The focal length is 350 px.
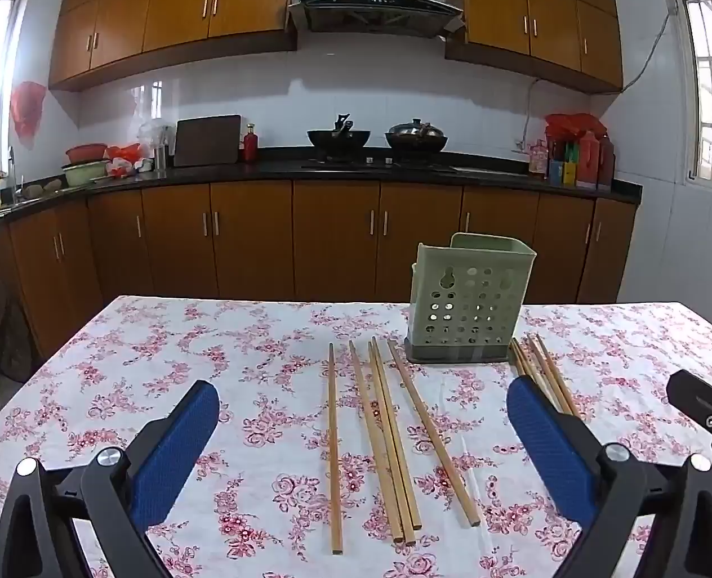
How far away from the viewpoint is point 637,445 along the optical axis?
24.3 centimetres

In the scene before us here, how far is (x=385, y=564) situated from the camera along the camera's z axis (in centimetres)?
17.6

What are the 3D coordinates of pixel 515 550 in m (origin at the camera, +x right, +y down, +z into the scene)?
(0.111, 0.187, 0.175)

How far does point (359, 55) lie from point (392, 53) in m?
0.200

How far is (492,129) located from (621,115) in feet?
3.026

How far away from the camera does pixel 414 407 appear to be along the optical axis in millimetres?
330

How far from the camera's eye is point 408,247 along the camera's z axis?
1.582m

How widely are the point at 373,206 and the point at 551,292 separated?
1098mm

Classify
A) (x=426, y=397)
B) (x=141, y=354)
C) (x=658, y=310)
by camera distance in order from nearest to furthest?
1. (x=426, y=397)
2. (x=141, y=354)
3. (x=658, y=310)

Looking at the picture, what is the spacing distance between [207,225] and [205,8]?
1179 millimetres

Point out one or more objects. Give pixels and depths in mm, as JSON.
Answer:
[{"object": "table", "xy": [83, 367], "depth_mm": 324}]

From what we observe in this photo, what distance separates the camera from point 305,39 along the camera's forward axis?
1656 mm

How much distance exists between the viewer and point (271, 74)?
5.672 ft

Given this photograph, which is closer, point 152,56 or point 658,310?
point 658,310

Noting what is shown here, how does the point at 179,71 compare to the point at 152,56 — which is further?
the point at 179,71

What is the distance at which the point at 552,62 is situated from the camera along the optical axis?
140.1 cm

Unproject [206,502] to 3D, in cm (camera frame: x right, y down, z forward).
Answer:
(-11.4, 16.2, 21.0)

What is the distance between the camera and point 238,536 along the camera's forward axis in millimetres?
188
